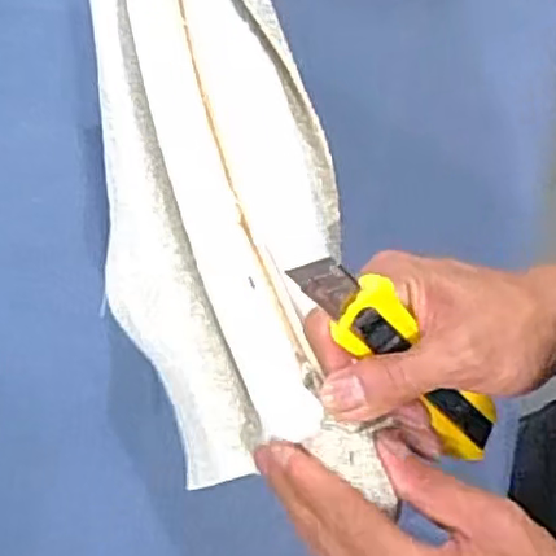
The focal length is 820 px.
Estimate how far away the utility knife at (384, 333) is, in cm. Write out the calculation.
Opposite edges: (318, 259), (484, 455)
Actual size across the line of sight: about 11.6 cm
Size in pixels = sqrt((484 - 318)^2 + (455 - 259)^2) = 257 px
Distance from the camera = focal length * actual size / size in pixels = 820 * 11.6 / 257 = 37.0 cm
